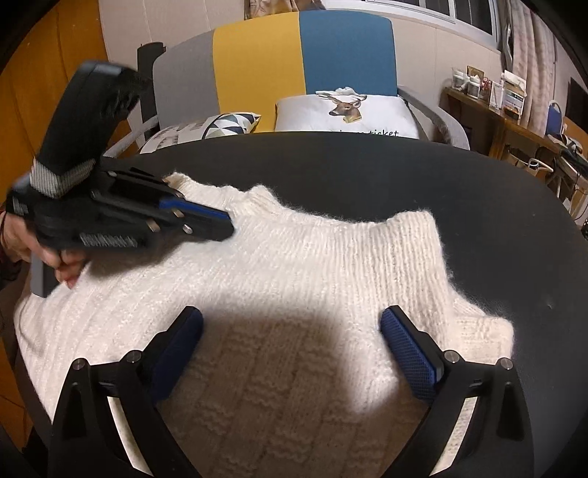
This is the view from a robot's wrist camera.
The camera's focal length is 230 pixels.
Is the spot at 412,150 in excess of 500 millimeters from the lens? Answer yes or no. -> no
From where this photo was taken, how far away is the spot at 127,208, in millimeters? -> 103
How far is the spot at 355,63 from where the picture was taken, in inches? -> 25.4
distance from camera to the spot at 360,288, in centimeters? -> 12.2
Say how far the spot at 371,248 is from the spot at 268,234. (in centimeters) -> 7.5
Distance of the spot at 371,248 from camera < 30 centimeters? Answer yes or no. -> yes
